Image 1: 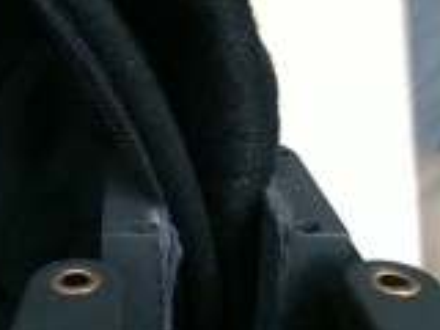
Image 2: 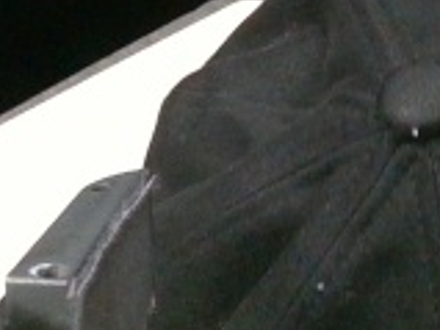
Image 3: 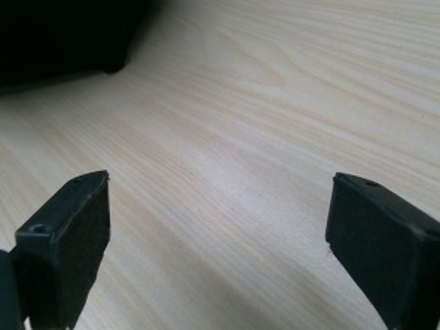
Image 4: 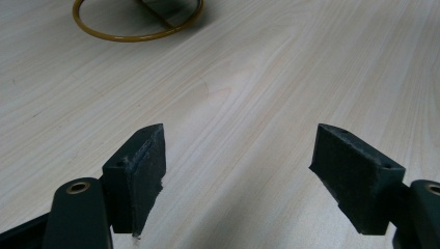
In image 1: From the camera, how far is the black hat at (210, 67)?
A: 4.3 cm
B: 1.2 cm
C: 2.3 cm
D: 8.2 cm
D
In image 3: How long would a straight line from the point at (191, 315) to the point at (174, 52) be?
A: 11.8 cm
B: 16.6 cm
B
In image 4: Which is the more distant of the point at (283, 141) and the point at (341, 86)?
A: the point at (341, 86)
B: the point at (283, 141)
A
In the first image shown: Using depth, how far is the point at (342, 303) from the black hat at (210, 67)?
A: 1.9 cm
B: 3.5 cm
B
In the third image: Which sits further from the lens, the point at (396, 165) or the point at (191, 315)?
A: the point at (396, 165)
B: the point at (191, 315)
A
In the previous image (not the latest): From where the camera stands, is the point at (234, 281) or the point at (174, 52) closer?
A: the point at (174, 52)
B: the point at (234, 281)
B
